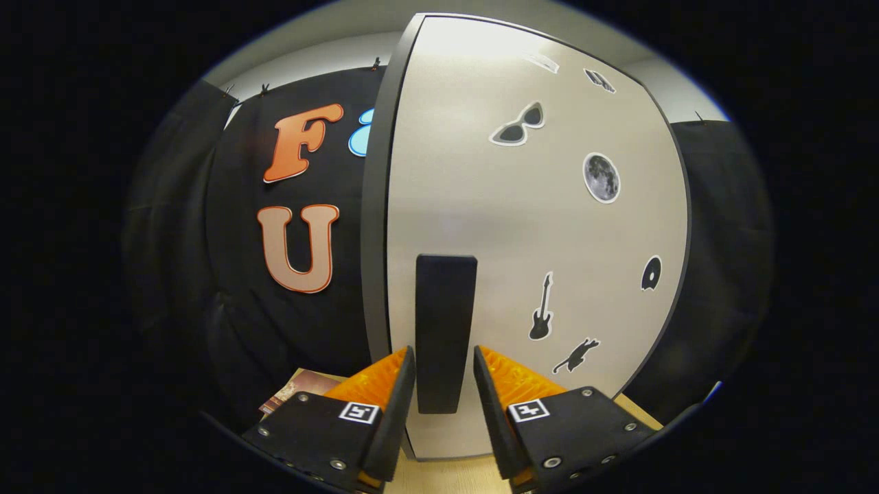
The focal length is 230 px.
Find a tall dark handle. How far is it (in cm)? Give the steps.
Location: (446, 328)
Opposite edges: (415, 334), (469, 335)
Size in the image = sqrt((469 - 415)**2 + (335 - 334)**2) = 54 px
Physical size ~ 2.9 cm
Depth = focal length * physical size / size in the image = 230 * 2.9 / 54 = 12.4 cm
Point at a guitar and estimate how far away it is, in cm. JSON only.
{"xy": [540, 315], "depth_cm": 14.6}
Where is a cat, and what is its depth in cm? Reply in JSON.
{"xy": [577, 356], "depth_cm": 16.1}
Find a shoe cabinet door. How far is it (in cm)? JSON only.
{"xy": [549, 234], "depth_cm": 13.3}
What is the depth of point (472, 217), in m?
0.13
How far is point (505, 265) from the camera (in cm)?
13.5
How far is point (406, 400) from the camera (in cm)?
8.9
